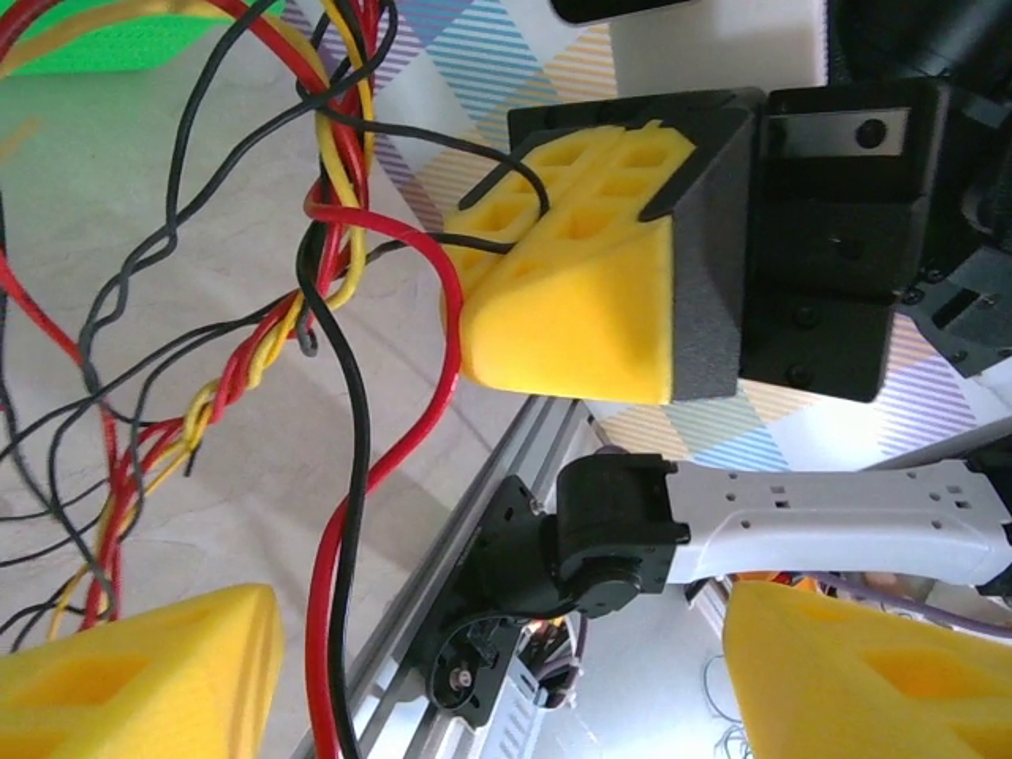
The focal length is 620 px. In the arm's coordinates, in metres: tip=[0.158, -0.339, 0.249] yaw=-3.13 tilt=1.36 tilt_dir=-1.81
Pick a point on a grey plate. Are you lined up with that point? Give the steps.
Grey plate: pixel (838, 135)
Spot straight below the gripper: below the image
Offset right in the image ~ 0.018 m
Offset up in the image ~ 0.086 m
Image right, in the arm's axes = (cos(yaw), sin(yaw)) = (cos(-3.13), sin(-3.13)) = (-1.000, -0.012)
Image up, in the arm's axes = (-sin(yaw), cos(yaw)) = (0.012, -1.000)
Move = offset right * image right + offset up * image up = 0.018 * (-1.000, -0.012) + 0.086 * (0.012, -1.000) = (-0.017, -0.086) m
New position = tip + move = (0.158, -0.339) + (-0.017, -0.086) = (0.141, -0.425) m
Length of the move = sqrt((-0.017)**2 + (-0.086)**2) = 0.088 m
Lined up (within 0.02 m)? 0.088 >= 0.02, so no
